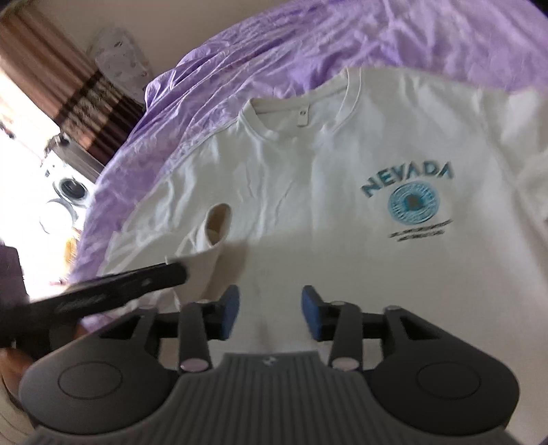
Depth of the surface at (329, 18) from the viewer? Answer: about 0.503 m
Now determine: the surface at (56, 160) or the surface at (474, 107), which is farther from the camera? Answer: the surface at (56, 160)
Is the surface at (107, 288) nearer the camera than the surface at (370, 53) is? Yes or no? Answer: yes
What's the range from the camera to the surface at (105, 80)? Answer: about 1.359 m
What distance separates the surface at (370, 53) from the surface at (474, 107)? Answer: about 0.195 m
Distance of the surface at (478, 120) from the lens? Answer: about 0.195 m
